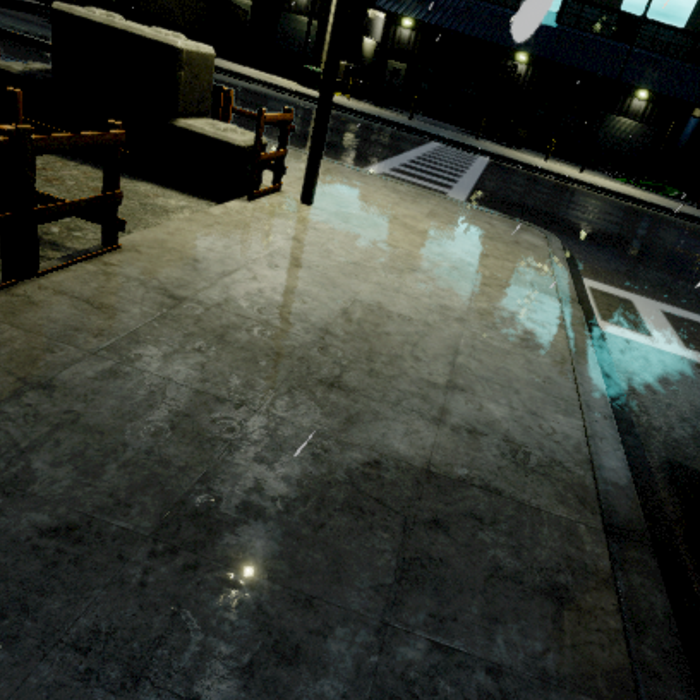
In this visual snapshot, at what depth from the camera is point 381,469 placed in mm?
3622

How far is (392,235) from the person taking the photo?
8714mm

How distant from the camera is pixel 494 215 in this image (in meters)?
12.4

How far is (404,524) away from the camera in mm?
3220

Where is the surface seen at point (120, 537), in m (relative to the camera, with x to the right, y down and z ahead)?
(-1.09, 0.91, 2.78)

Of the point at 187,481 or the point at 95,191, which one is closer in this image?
the point at 187,481

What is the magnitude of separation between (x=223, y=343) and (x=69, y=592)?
2403mm

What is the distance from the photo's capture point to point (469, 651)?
256 cm

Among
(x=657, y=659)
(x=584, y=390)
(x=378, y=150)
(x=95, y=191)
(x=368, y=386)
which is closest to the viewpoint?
(x=657, y=659)

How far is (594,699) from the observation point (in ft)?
8.06

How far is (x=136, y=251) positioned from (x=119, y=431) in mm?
2956

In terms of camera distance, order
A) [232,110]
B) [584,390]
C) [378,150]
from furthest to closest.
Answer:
1. [378,150]
2. [232,110]
3. [584,390]

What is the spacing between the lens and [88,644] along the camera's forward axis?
2.30m

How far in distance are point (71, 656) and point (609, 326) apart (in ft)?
26.1

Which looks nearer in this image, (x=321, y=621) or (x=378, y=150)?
(x=321, y=621)

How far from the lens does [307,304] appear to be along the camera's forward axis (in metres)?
5.67

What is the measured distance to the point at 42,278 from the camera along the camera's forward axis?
4915 millimetres

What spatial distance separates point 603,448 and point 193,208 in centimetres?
628

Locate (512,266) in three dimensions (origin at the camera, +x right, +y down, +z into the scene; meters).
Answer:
(2.70, -1.38, 8.83)

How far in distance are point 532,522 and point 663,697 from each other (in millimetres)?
1160

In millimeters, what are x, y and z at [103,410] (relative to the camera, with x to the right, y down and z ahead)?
(-1505, 378, 3582)

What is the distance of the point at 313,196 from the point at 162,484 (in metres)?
6.80

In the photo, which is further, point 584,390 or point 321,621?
point 584,390
